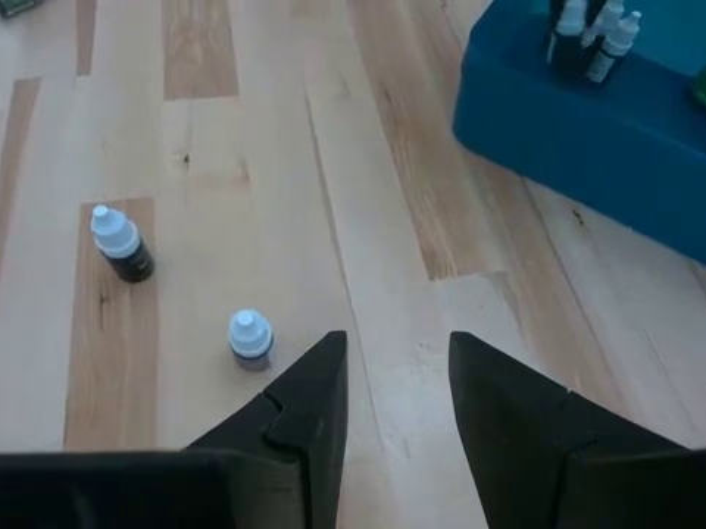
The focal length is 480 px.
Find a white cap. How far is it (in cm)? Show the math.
Position in the image: (249, 329)
Edge pixels: (228, 333), (271, 333)
Size in pixels = 271 - 228 = 43 px
Actual size ~ 1.7 cm
Depth = focal length * actual size / size in pixels = 480 * 1.7 / 43 = 19.0 cm
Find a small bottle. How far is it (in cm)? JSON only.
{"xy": [118, 240], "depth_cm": 20.6}
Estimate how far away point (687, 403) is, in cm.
23.6
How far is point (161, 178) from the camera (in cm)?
26.9
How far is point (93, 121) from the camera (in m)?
0.283
